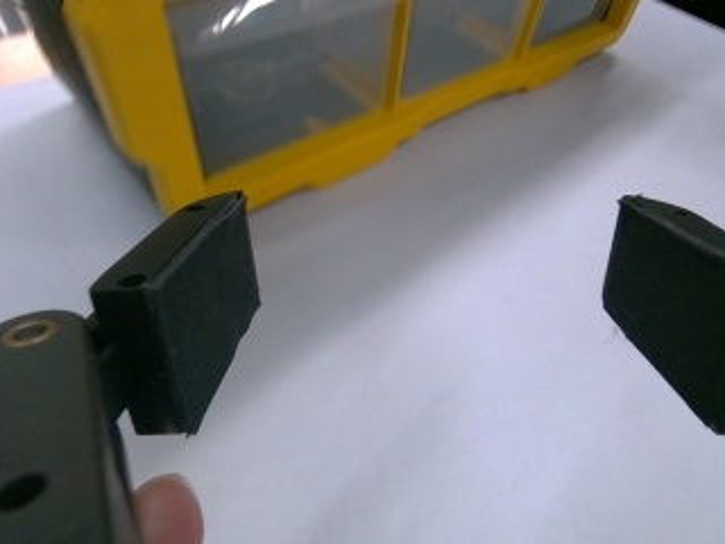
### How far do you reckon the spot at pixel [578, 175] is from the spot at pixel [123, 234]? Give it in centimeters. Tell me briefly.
distance from the spot at pixel [578, 175] to the spot at pixel [123, 234] is roughly 25.9 centimetres

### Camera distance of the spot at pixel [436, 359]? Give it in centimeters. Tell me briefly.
From the viewpoint of this photo, the spot at pixel [436, 359] is 21.0 centimetres away.

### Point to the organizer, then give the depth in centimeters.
[293, 103], 23.5 centimetres

